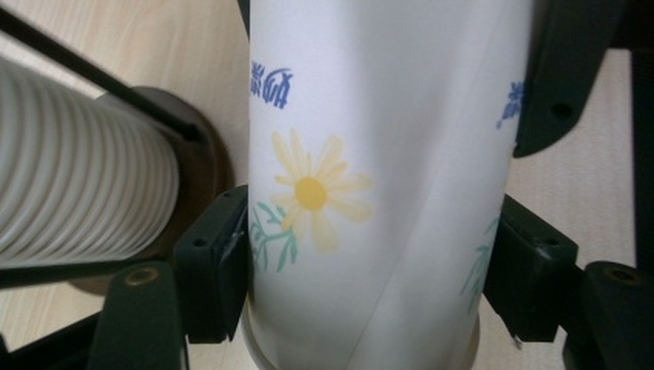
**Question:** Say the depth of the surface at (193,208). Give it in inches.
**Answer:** about 6.2 in

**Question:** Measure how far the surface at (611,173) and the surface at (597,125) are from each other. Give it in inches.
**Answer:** about 0.8 in

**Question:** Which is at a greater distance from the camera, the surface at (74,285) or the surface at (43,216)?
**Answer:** the surface at (74,285)

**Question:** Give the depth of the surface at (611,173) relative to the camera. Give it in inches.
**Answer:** about 5.4 in

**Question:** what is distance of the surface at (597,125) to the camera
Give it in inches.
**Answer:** about 5.6 in

